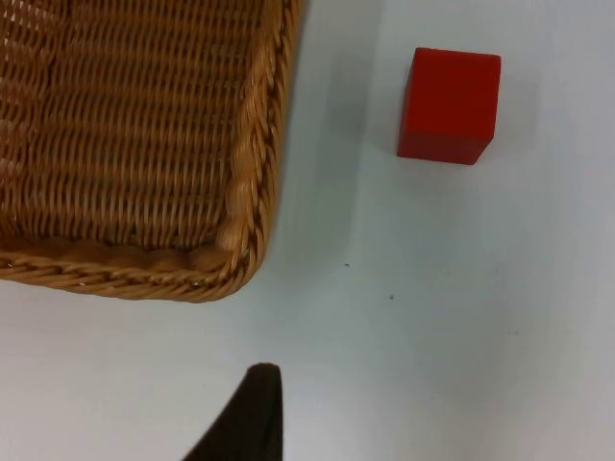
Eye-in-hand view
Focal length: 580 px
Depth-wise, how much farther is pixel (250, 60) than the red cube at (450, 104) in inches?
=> It's 2.2 inches deeper.
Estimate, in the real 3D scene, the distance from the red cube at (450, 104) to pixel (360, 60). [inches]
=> roughly 3.5 inches
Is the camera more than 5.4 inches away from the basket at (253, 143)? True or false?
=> true
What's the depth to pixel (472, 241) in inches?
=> About 14.4 inches.
